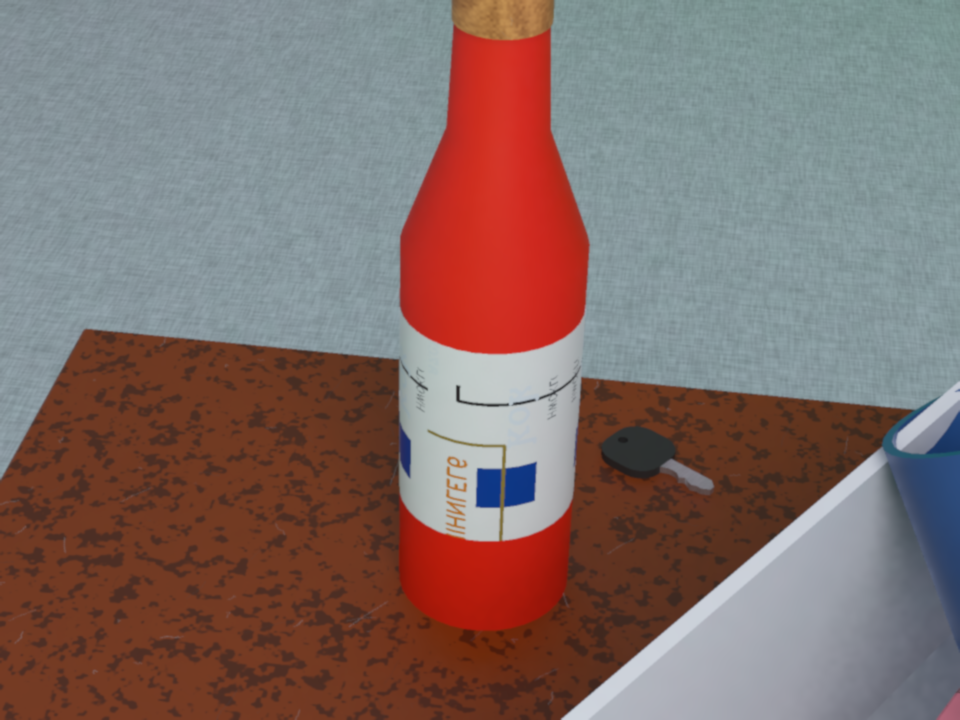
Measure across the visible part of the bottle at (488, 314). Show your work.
Real size ≈ 5.9 cm
Opposite edges: (399, 313), (584, 316)
Apparent size = √((584 − 399)² + (316 − 313)²) = 185 px
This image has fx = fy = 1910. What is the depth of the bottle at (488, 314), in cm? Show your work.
Distance = focal length × real size / apparent size = 1910 × 5.9 / 185 = 60.9 cm
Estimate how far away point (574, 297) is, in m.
0.596
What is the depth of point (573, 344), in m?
0.608
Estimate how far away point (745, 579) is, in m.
0.501
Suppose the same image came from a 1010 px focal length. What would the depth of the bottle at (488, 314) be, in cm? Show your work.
Distance = focal length × real size / apparent size = 1010 × 5.9 / 185 = 32.2 cm
